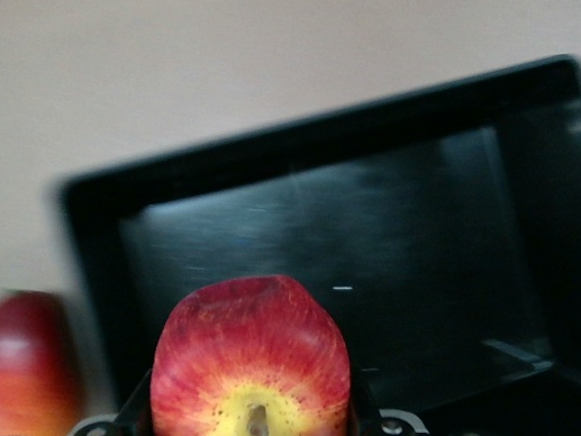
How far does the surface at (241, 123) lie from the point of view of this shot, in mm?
The depth is 339 millimeters.
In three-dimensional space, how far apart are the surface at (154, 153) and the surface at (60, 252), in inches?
It's about 4.1 inches.
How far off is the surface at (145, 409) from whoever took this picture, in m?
Around 0.131 meters.
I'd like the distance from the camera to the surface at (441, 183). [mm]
352 millimeters.
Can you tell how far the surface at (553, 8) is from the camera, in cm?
36.5 centimeters or so.
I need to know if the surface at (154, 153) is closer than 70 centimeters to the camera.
yes
